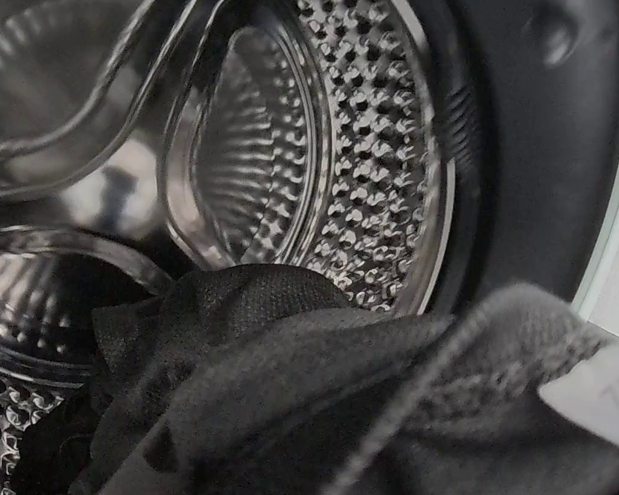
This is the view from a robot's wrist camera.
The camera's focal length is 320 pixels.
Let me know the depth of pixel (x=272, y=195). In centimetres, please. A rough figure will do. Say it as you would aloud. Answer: thirty-eight centimetres
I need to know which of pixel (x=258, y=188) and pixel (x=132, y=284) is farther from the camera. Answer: pixel (x=258, y=188)
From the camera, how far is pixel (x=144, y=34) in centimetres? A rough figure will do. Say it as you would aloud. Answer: twenty-one centimetres
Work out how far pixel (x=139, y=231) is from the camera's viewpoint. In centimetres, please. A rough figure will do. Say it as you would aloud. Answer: twenty-seven centimetres
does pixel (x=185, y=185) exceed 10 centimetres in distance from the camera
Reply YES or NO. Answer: YES
